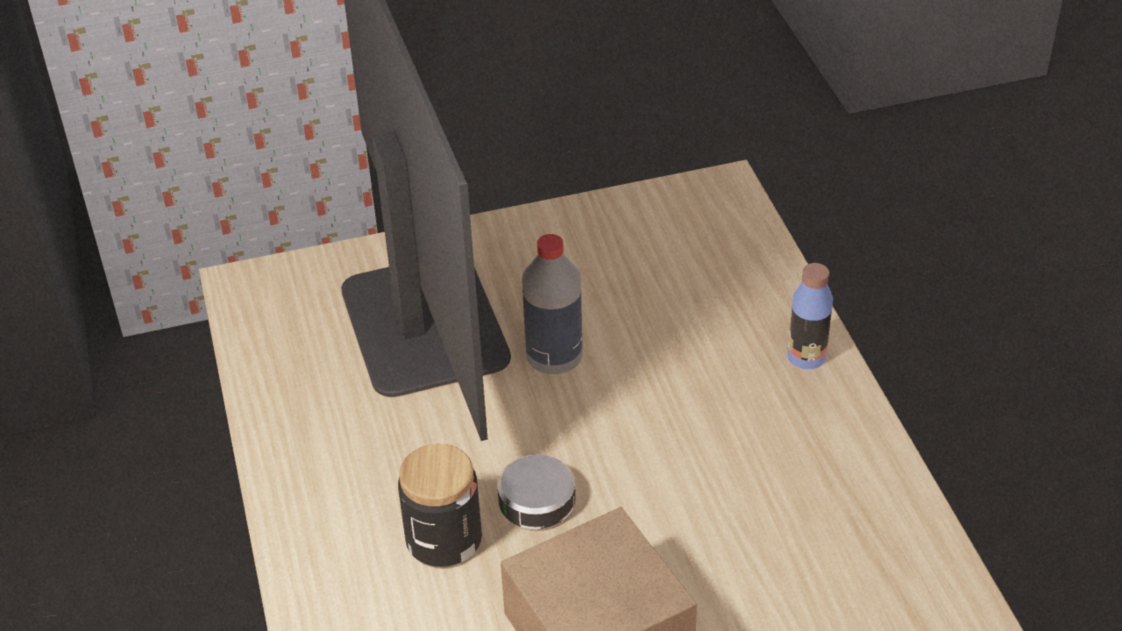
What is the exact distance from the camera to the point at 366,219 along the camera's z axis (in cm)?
294.7

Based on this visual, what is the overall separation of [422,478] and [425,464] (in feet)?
0.063

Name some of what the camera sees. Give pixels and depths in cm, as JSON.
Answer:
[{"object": "bottle", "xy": [552, 308], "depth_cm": 194.3}, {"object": "can", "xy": [536, 492], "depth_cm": 183.9}]

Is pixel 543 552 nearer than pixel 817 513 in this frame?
Yes

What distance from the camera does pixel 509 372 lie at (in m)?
2.021

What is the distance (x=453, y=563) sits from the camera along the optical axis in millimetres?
1804

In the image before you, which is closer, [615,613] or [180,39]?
[615,613]

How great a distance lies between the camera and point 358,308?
209.4cm

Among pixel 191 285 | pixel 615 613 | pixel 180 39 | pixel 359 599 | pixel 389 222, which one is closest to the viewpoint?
pixel 615 613

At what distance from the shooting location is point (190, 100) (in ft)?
8.814

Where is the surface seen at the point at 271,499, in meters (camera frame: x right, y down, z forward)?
(-0.323, 0.205, 1.887)

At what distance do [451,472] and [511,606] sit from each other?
15.1 cm

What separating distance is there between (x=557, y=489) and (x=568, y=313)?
224 millimetres

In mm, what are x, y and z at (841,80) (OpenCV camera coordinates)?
(562, -471, 3387)

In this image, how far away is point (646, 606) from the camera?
5.444 feet

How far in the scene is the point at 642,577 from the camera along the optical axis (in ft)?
5.526

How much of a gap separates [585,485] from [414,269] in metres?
0.327

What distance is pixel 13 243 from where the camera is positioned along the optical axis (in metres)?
2.555
